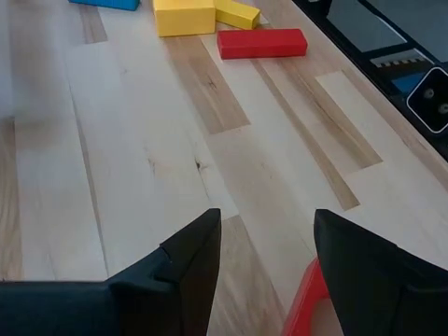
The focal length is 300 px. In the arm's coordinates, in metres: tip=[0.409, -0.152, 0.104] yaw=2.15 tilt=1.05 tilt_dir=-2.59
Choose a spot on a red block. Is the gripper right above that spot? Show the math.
Red block: pixel (260, 42)
Where the gripper would land: (252, 301)
Offset right in the picture: about 0.010 m
Offset up in the picture: about 0.238 m
Picture right, in the arm's axes = (cos(yaw), sin(yaw)) = (cos(2.15), sin(2.15)) = (-0.547, 0.837)
Picture up, in the arm's axes = (-sin(yaw), cos(yaw)) = (-0.837, -0.547)
Move = offset right * picture right + offset up * picture up = 0.010 * (-0.547, 0.837) + 0.238 * (-0.837, -0.547) = (-0.205, -0.122) m
New position = tip + move = (0.409, -0.152) + (-0.205, -0.122) = (0.204, -0.274) m
Distance to move = sqrt((-0.205)^2 + (-0.122)^2) = 0.239 m
Lined up (within 0.02 m)? 0.239 >= 0.02, so no
